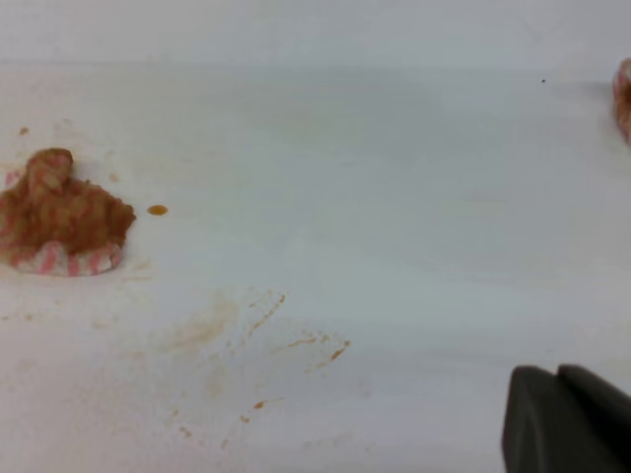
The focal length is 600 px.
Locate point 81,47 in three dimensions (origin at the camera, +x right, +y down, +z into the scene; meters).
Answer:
(-0.205, -0.189, 0.554)

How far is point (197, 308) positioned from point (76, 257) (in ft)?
0.258

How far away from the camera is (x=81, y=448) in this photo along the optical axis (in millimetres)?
266

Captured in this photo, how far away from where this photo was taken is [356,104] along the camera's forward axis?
519mm

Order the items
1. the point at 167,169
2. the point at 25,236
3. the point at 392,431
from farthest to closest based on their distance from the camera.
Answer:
the point at 167,169
the point at 25,236
the point at 392,431

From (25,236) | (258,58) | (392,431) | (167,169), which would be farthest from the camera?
(258,58)

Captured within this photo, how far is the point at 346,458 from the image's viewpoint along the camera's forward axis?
0.886 ft

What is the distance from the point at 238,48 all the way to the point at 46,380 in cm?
37.2

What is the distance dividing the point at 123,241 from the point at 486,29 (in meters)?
0.382

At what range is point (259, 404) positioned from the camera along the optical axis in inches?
11.34

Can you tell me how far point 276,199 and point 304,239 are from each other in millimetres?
46

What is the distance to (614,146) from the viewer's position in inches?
18.96

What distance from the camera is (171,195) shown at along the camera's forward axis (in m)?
0.408

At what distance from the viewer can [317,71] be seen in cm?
56.2

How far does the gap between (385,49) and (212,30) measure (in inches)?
6.30

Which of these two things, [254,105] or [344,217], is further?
[254,105]

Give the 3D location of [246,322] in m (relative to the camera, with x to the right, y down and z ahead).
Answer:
(-0.032, 0.037, 0.327)

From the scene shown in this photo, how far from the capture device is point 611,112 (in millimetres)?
518

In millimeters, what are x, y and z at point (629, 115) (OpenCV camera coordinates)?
(252, -107, 469)

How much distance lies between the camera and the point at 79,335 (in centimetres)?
31.3

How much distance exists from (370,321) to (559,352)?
10.2 centimetres

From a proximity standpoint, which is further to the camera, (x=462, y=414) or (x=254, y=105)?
(x=254, y=105)
